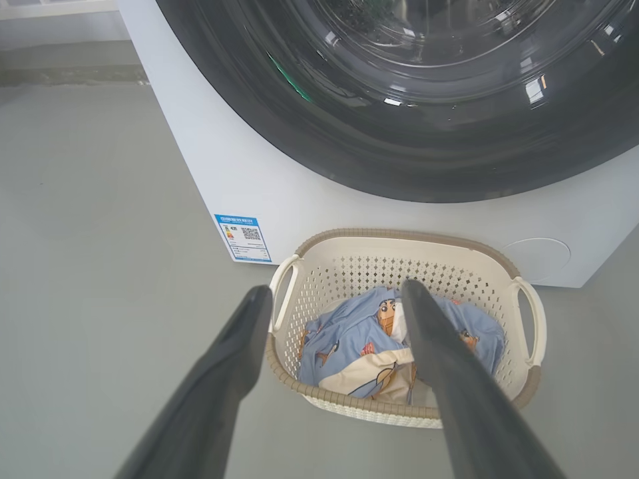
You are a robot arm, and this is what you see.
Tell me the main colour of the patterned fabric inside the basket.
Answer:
The fabric is mainly light blue.
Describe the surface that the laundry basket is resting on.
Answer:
A smooth grey floor
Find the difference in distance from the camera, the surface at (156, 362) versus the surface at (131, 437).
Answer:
0.065 m
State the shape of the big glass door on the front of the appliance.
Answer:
The glass door is round.
